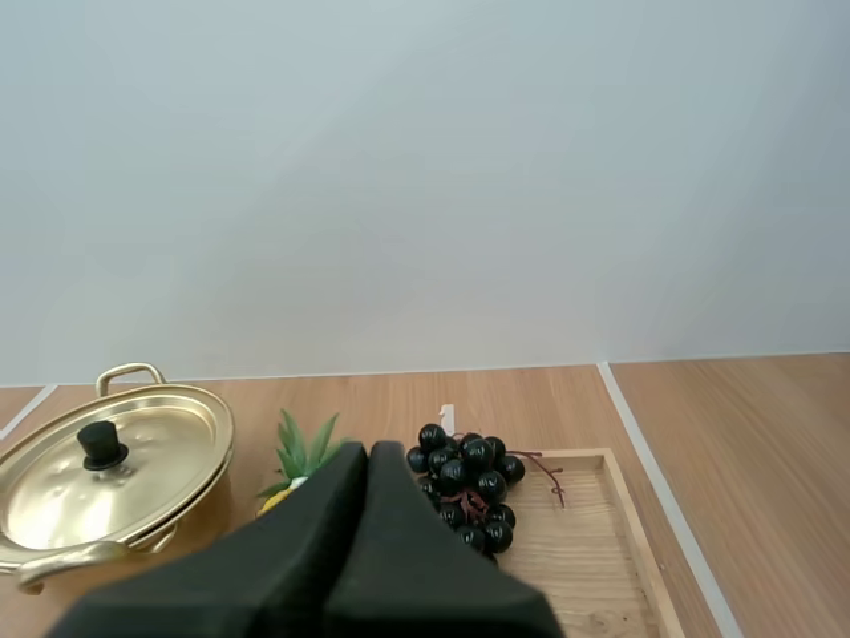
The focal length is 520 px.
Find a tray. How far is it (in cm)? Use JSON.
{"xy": [582, 552], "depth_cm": 34.4}
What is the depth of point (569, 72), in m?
0.40
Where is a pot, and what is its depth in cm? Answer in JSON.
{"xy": [116, 488], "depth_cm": 33.3}
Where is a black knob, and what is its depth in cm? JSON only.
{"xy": [98, 437], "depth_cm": 34.2}
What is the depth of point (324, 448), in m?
0.39
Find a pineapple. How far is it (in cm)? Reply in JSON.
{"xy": [299, 459], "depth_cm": 36.9}
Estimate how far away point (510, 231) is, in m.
0.47
